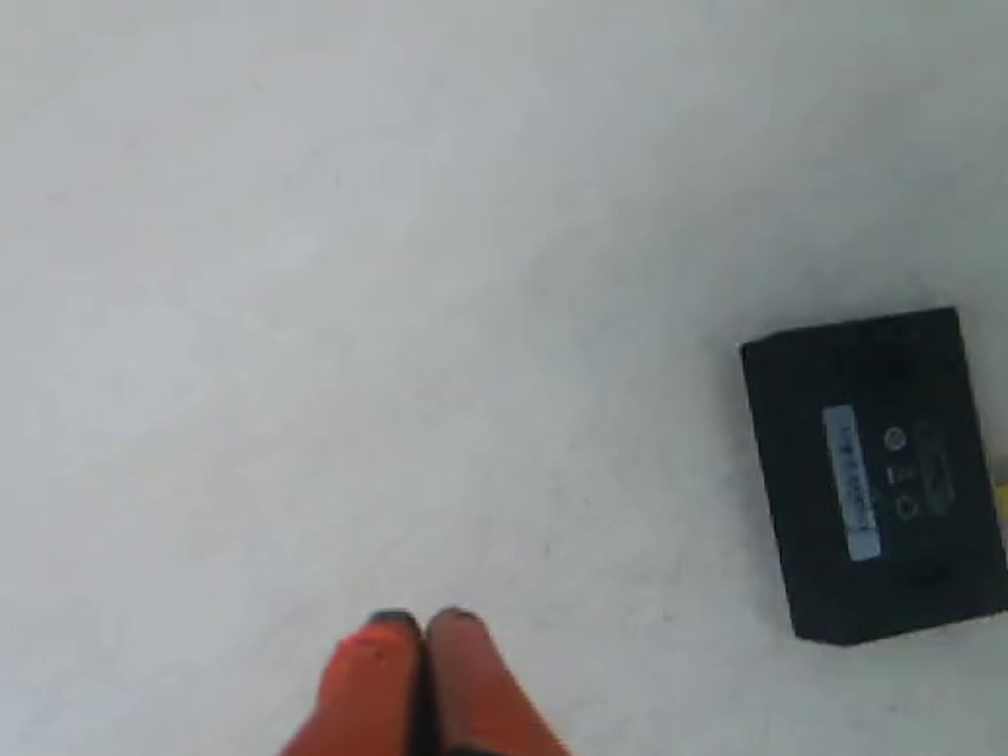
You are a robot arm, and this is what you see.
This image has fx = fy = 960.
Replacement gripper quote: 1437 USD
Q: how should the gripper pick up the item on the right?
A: Open the jaws, line them up with two opposite side edges, and close gently so the casing isn't crushed.
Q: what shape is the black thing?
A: roughly rectangular
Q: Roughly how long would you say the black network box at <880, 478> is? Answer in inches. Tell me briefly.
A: About 3.2 in, I think.
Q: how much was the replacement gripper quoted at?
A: 1437 USD
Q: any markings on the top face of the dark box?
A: a pale label strip and small printed symbols
